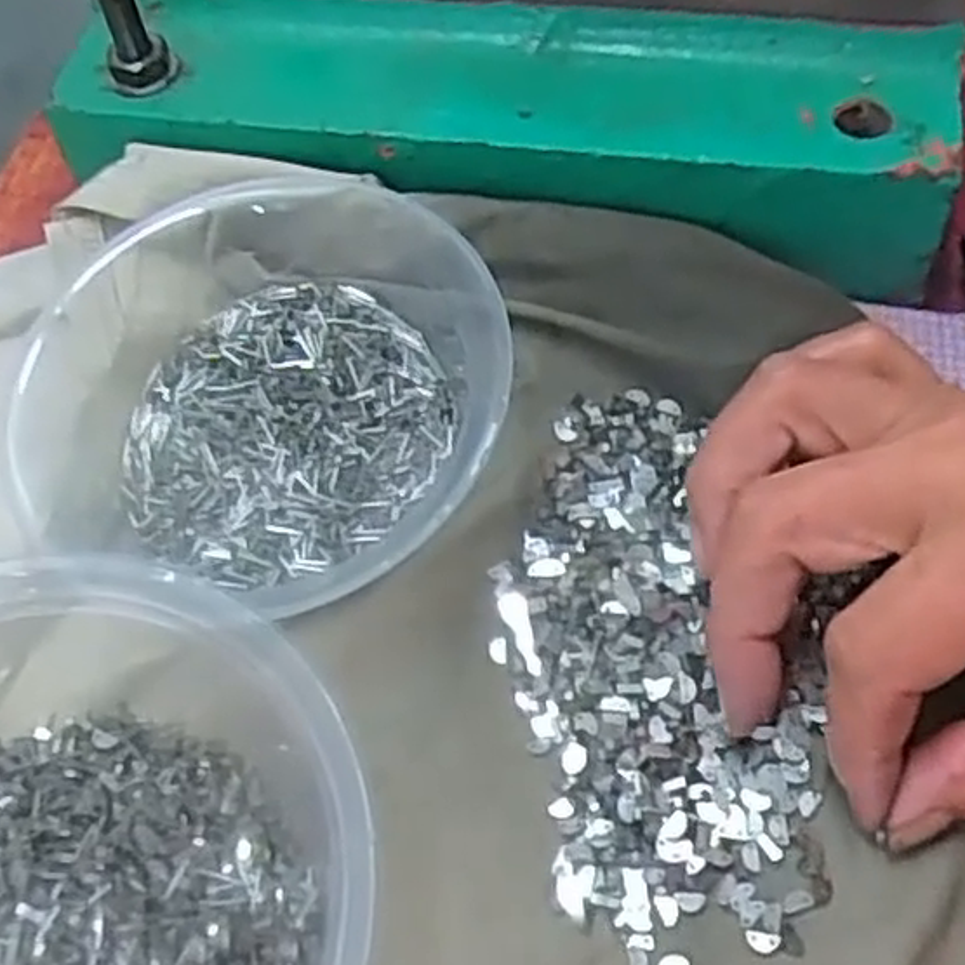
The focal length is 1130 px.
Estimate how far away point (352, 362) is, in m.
0.275
